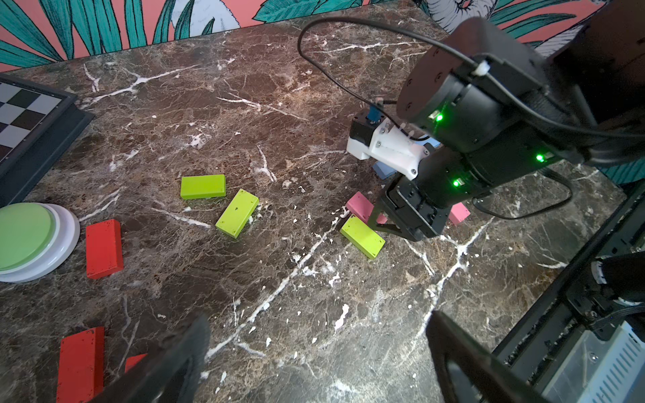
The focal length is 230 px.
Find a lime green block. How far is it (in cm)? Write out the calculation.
Position in the image: (366, 239)
Edges: (346, 222), (379, 251)
Span in the image = √((379 − 346)² + (251 − 222)²) = 44 px
Actual span ≈ 6.0 cm
Depth = focal length × actual span ÷ span in the image = 230 × 6.0 ÷ 44 = 31.4 cm
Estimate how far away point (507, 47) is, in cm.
14.9
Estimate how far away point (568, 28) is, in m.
0.502
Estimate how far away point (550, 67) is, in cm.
15.6
